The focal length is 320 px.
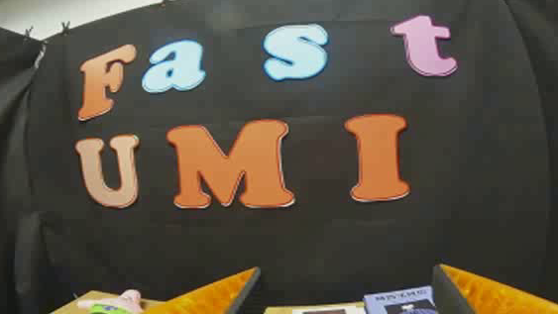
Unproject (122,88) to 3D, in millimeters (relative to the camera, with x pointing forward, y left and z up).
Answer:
(1011, 553, 263)

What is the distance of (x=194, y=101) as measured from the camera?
0.967m

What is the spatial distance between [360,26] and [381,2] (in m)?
0.137

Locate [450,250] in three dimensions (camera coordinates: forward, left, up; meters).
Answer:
(0.828, -0.496, -0.323)

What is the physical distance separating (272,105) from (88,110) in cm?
68.8

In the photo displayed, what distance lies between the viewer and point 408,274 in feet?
2.756

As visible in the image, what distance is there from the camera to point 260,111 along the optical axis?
0.934 meters

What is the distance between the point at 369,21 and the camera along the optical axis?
0.911 m

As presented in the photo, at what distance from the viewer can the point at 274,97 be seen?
93.1 centimetres

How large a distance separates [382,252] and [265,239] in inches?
13.33

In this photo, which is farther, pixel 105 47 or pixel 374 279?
pixel 105 47

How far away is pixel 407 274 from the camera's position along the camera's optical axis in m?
0.840

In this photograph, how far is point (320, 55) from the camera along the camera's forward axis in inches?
36.47

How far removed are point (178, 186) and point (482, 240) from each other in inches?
37.15

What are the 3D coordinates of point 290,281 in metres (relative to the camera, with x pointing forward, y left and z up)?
(0.888, -0.021, -0.417)

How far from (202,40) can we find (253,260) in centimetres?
79.6

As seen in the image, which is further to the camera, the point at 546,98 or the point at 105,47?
the point at 105,47

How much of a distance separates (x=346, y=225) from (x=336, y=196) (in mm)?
98

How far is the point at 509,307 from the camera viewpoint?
0.085 metres

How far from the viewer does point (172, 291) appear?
0.945 metres
